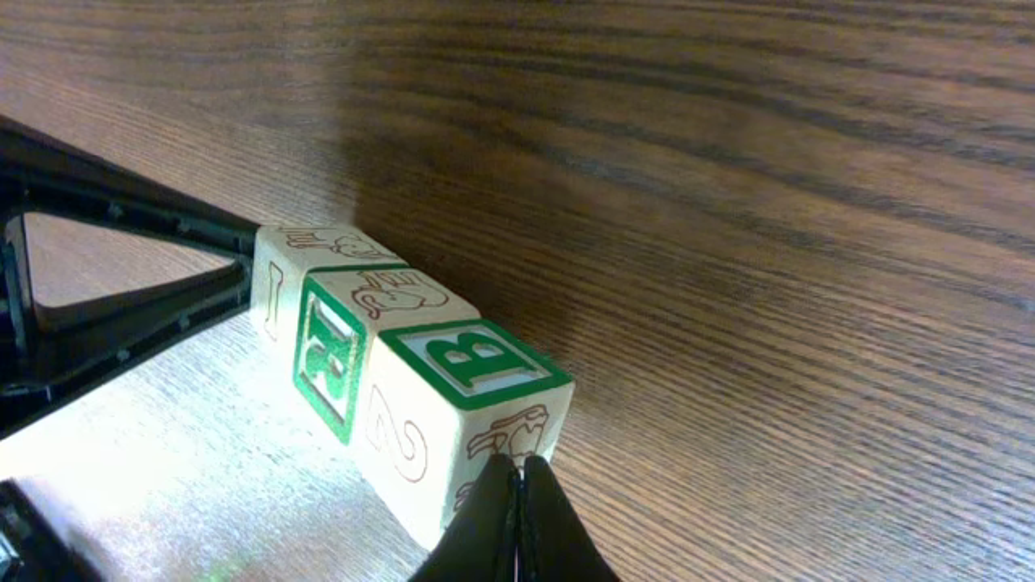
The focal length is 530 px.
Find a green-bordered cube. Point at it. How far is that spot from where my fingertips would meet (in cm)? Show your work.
Where the fingertips would meet: pixel (511, 481), depth ≈ 9.5 cm
Green-bordered cube: pixel (464, 396), depth ≈ 9.0 cm
Forward = object depth − fingertip depth = 9.0 − 9.5 = -0.5 cm
Right of the fingertips ≈ -0.8 cm
Down from the fingertips ≈ -1.6 cm
Straight-line distance = √(forward² + right² + down²) = √((-0.5)² + (-0.8)² + (-1.6)²) = 1.9 cm
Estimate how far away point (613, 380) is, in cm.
12.4
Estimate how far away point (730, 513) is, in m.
0.113
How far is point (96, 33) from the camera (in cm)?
23.5
